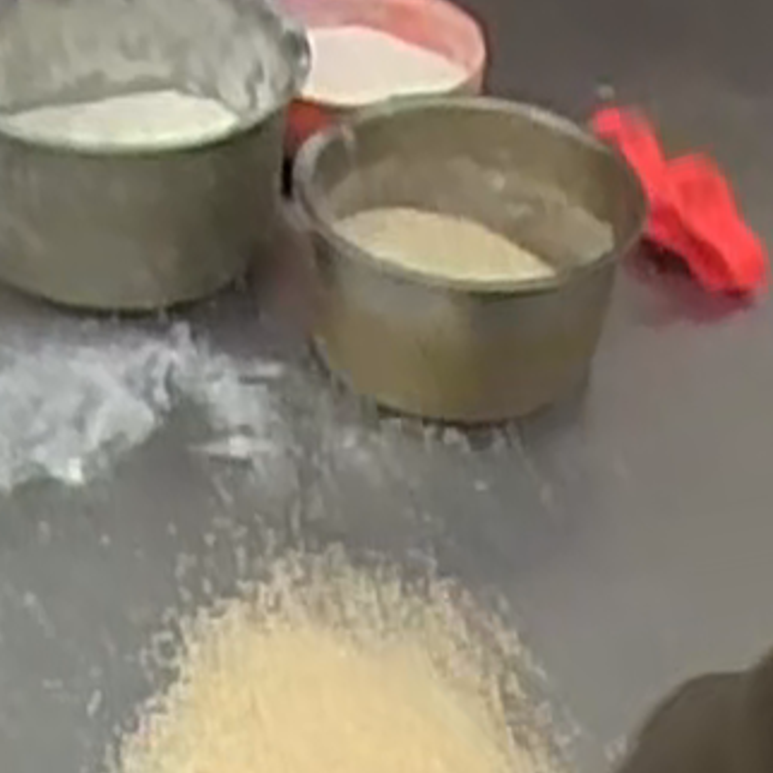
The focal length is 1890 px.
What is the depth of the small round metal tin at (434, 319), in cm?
75.8
